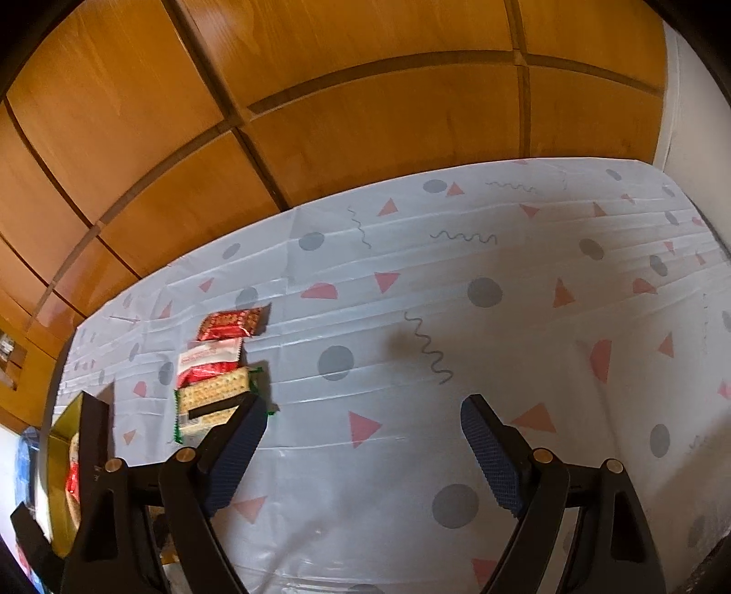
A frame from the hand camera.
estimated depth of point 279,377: 0.232 m.
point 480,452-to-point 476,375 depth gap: 0.103 m.
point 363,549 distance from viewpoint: 0.142 m.
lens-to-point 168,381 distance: 0.268 m.
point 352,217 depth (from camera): 0.323 m.
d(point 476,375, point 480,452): 0.110 m.
